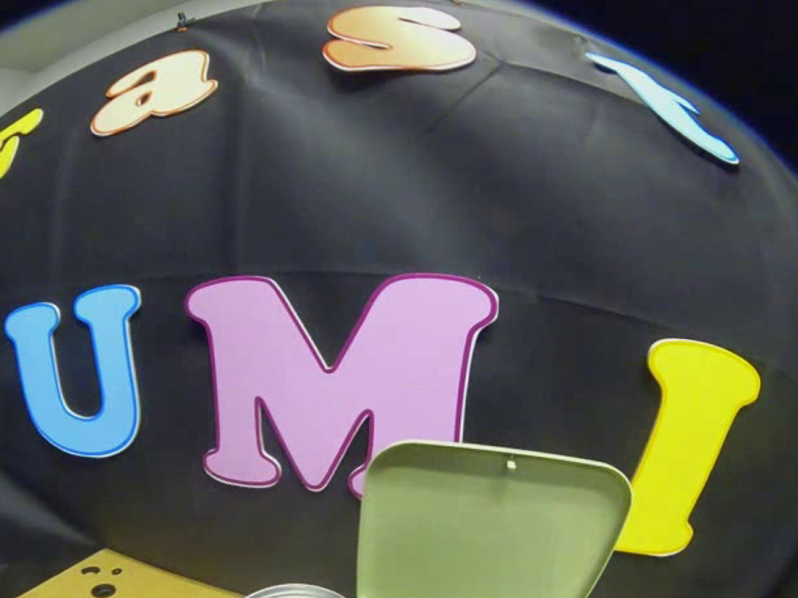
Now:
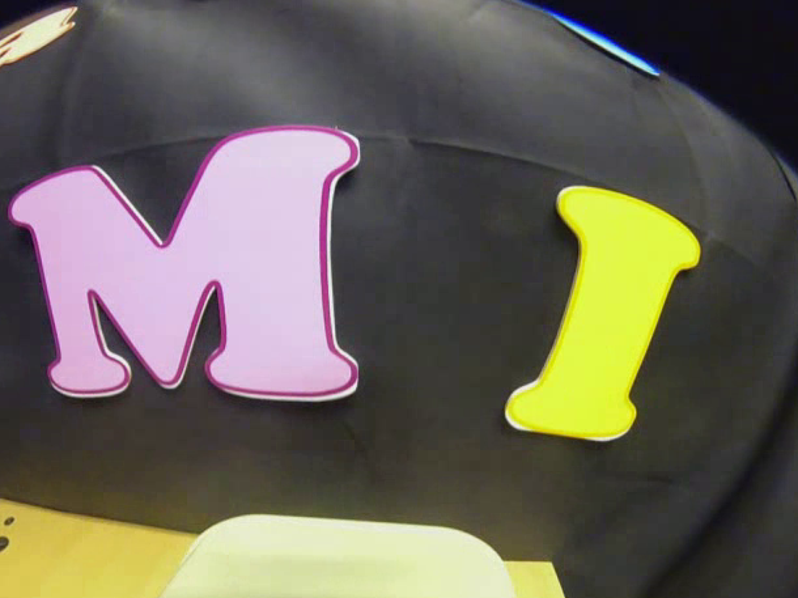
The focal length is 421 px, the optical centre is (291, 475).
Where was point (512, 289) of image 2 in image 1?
[602, 432]
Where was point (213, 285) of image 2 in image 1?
[367, 414]
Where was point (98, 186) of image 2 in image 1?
[274, 301]
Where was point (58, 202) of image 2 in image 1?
[234, 307]
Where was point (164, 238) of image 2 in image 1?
[330, 365]
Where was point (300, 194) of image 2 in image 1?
[447, 343]
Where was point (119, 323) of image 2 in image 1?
[279, 430]
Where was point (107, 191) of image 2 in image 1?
[282, 308]
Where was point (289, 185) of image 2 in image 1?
[439, 333]
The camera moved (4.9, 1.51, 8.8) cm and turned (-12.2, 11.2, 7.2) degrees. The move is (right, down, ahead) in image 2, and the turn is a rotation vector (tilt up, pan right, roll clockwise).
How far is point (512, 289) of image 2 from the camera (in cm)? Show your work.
Same point in image 1: (602, 432)
Lens distortion: too large to triangulate
Estimated depth ≈ 28.6 cm
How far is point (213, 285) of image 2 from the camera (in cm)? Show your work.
Same point in image 1: (367, 414)
Lens distortion: too large to triangulate
Estimated depth ≈ 33.1 cm
